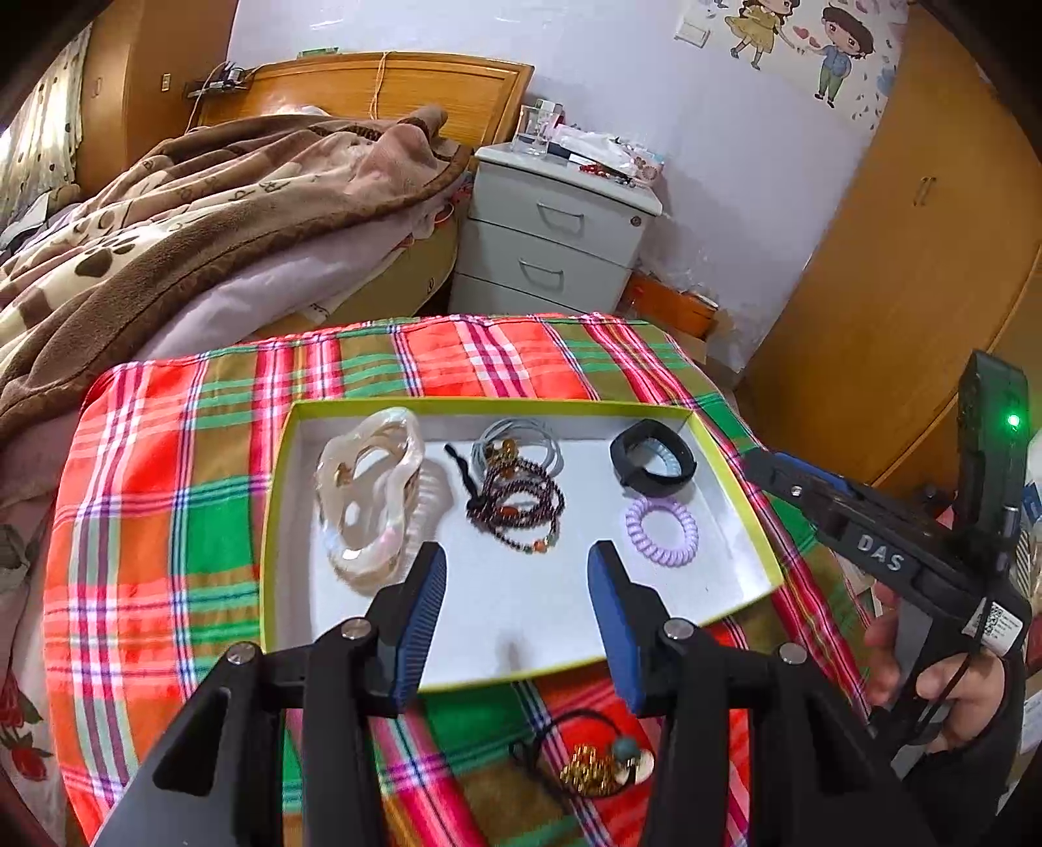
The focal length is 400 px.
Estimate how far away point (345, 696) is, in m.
0.057
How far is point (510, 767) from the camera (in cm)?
13.7
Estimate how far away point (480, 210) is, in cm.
75.3
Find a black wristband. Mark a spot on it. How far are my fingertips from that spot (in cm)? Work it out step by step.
Where the fingertips would meet: at (514, 552), depth ≈ 13.1 cm
Black wristband: at (649, 483), depth ≈ 23.6 cm
Ahead = object depth - fingertip depth = 23.6 - 13.1 = 10.5 cm
Right of the fingertips ≈ 8.3 cm
Down from the fingertips ≈ -1.3 cm
Distance = √(ahead² + right² + down²) = √(10.5² + 8.3² + (-1.3)²) = 13.4 cm
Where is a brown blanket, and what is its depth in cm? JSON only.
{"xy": [219, 198], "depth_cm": 51.8}
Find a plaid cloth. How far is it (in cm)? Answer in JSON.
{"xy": [171, 487], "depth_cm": 17.1}
